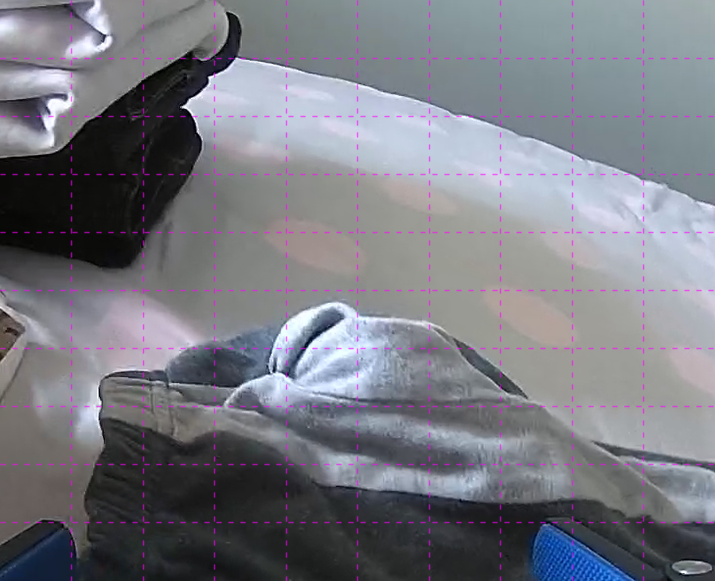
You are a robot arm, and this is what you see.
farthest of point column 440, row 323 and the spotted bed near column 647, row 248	spotted bed near column 647, row 248
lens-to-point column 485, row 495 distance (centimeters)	23.8
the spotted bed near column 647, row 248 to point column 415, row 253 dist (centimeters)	35.5
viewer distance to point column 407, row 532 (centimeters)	23.4
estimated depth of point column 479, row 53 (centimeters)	179.7
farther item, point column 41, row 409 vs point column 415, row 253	point column 415, row 253
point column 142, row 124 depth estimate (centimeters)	39.4
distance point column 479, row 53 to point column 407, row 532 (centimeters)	173.6
